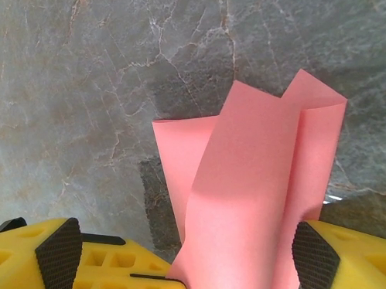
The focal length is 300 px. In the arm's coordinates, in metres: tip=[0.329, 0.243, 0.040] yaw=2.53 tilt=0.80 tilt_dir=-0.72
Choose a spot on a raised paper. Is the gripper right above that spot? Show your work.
Raised paper: pixel (261, 192)
Going straight down, the gripper lands at: (193, 228)
Gap right in the image ≈ 0.018 m
Gap up in the image ≈ 0.018 m
Image right, in the arm's axes = (cos(yaw), sin(yaw)) = (cos(2.53), sin(2.53)) = (-0.819, 0.574)
Image up, in the arm's axes = (-sin(yaw), cos(yaw)) = (-0.574, -0.819)
Move = gap right × image right + gap up × image up = 0.018 × (-0.819, 0.574) + 0.018 × (-0.574, -0.819) = (-0.025, -0.004) m
Target = tip + move = (0.329, 0.243) + (-0.025, -0.004) = (0.304, 0.239) m
Length of the move = √((-0.025)² + (-0.004)²) = 0.025 m
Lined up (within 0.02 m)? 0.025 ≥ 0.02, so no
